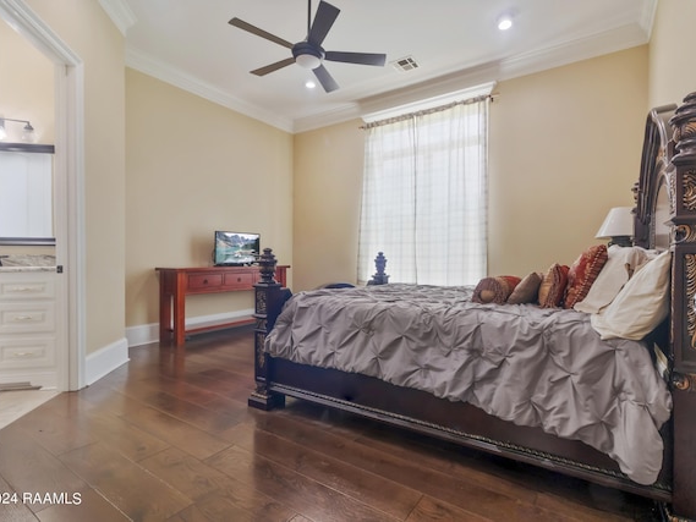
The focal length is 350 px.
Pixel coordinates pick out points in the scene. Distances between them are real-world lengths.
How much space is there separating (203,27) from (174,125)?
1306mm

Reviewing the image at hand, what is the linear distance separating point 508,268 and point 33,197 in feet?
15.4

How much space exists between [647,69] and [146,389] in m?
5.21

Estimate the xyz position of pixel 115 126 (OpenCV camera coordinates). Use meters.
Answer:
(-2.11, -1.23, 3.31)

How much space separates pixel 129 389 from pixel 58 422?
0.54m

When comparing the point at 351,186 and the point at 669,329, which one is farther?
the point at 351,186

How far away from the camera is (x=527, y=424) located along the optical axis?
145 centimetres

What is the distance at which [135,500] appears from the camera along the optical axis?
146 cm

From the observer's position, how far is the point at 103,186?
3.10m

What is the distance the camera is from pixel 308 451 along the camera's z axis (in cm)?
181

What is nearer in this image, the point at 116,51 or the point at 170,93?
the point at 116,51

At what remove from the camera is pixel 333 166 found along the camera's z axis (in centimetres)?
551

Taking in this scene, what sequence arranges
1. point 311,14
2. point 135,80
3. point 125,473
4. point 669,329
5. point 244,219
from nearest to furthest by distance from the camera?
point 669,329 → point 125,473 → point 311,14 → point 135,80 → point 244,219

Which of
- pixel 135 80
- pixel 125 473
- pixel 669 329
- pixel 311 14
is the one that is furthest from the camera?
pixel 135 80

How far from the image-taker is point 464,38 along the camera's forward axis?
3567 mm

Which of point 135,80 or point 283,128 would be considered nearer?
point 135,80

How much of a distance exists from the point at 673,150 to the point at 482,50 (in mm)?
2909

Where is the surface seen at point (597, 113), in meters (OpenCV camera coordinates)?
(2.54, -1.50, 3.46)

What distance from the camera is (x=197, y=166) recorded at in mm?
4663

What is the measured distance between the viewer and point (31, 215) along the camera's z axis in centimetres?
324

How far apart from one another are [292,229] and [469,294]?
3.81m

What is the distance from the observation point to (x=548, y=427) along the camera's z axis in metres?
1.40

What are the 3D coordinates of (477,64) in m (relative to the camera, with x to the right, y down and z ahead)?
(1.52, -2.29, 4.02)
